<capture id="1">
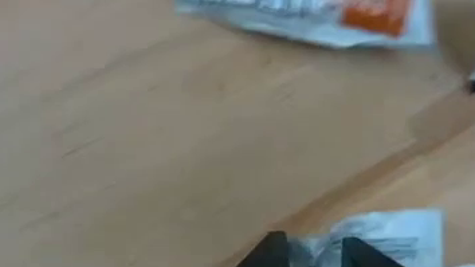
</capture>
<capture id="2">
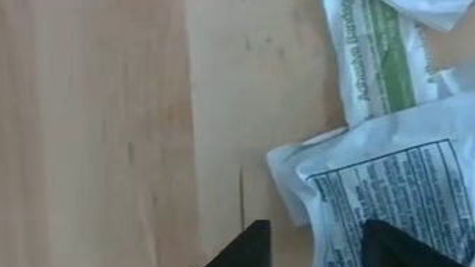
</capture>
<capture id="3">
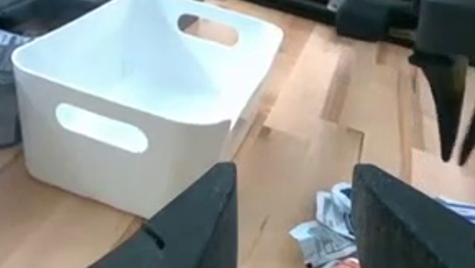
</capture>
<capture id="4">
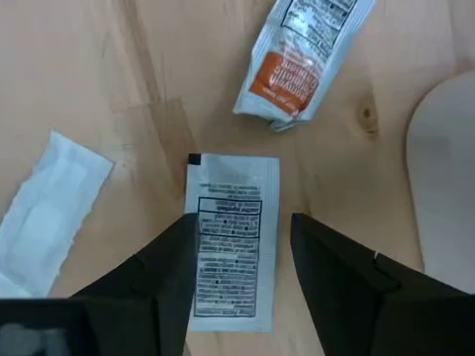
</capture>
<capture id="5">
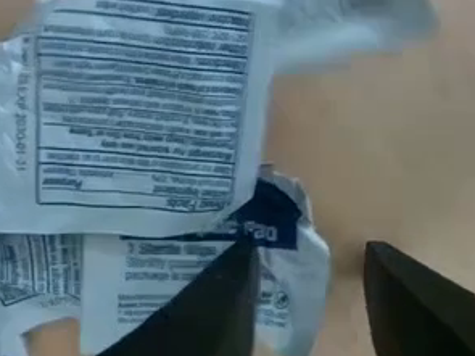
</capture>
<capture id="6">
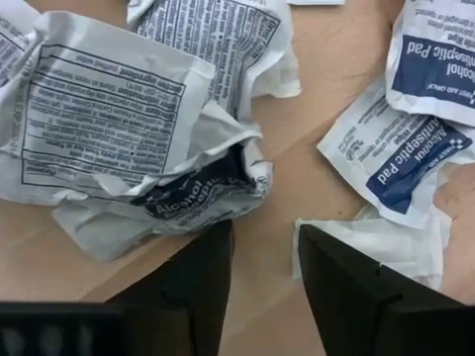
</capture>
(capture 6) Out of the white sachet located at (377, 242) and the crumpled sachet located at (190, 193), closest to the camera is the crumpled sachet.
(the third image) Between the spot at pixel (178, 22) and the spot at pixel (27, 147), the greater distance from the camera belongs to the spot at pixel (178, 22).
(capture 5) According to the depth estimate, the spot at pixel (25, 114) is 10.3 centimetres from the camera.
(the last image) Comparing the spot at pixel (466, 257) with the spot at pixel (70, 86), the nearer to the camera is the spot at pixel (70, 86).
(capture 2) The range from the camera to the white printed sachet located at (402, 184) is 9.2 centimetres.
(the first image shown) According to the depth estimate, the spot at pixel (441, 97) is 11.2 centimetres from the camera.
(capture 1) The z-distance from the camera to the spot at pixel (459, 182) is 11.5 centimetres.
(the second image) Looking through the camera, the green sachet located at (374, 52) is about 9.6 centimetres away.
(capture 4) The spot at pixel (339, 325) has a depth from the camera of 7.8 centimetres.
